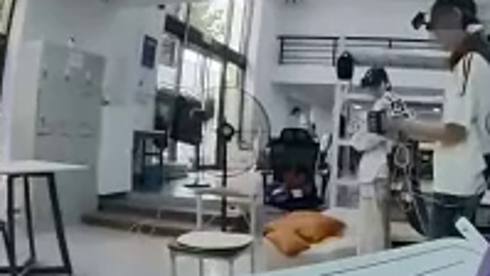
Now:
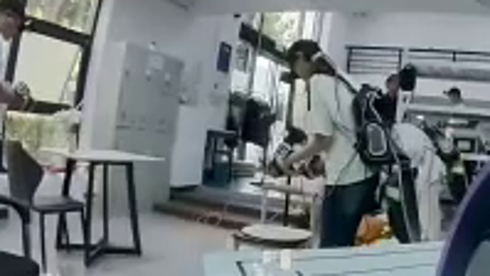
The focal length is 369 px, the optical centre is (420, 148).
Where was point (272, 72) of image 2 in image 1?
[200, 66]
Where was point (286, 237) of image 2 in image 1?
[226, 245]
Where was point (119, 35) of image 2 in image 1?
[35, 33]
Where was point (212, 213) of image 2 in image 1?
[145, 221]
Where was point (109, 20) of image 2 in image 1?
[24, 18]
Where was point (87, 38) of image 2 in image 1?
[2, 38]
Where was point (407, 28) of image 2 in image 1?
[341, 15]
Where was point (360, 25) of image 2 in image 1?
[292, 14]
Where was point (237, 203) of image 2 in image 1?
[171, 208]
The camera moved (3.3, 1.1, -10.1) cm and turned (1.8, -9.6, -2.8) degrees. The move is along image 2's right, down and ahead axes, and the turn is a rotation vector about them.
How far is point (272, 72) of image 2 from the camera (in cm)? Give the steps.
Match in image 1: (200, 66)
Lens distortion: too large to triangulate
Depth ≈ 515.1 cm
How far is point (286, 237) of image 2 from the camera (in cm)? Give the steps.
Match in image 1: (226, 245)
Lens distortion: too large to triangulate
Depth ≈ 201.8 cm
